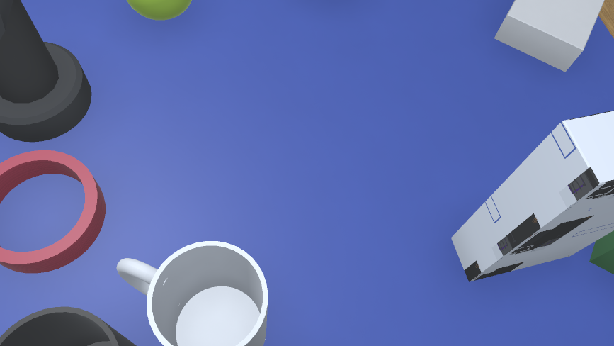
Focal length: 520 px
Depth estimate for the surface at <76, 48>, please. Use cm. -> 49.4 centimetres
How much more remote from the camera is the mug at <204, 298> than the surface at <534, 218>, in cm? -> 7.7 centimetres
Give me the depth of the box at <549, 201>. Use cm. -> 29.9 centimetres
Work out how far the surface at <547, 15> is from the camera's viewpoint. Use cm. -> 51.4 centimetres
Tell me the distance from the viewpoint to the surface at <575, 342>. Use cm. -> 40.5 centimetres
